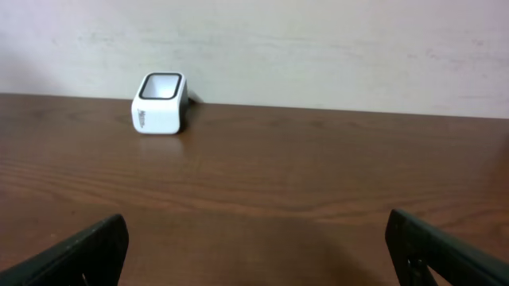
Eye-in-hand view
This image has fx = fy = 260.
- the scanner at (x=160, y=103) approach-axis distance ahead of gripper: 0.368 meters
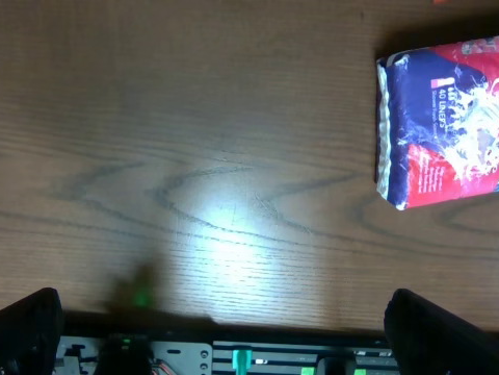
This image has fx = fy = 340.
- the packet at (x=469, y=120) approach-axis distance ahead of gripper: 0.217 meters
